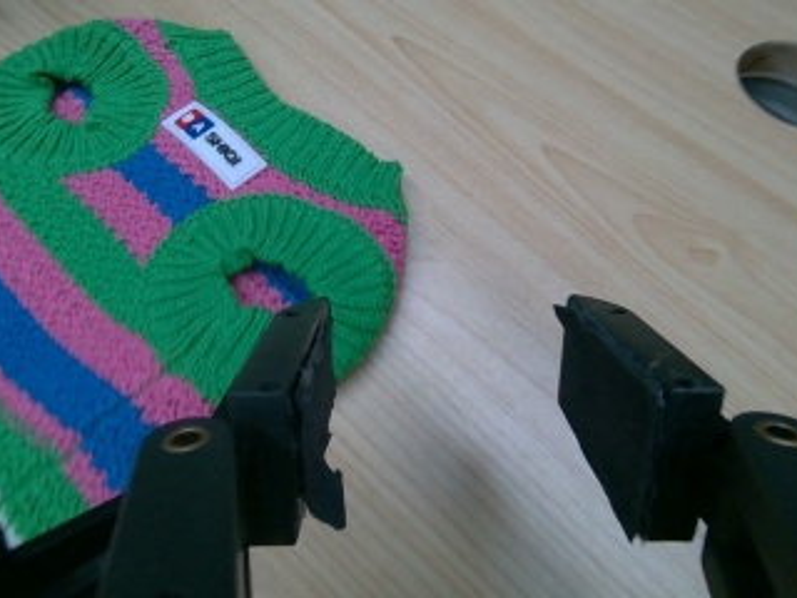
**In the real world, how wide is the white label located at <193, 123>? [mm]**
13 millimeters

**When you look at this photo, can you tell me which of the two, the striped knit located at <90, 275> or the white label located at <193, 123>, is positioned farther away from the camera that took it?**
The white label

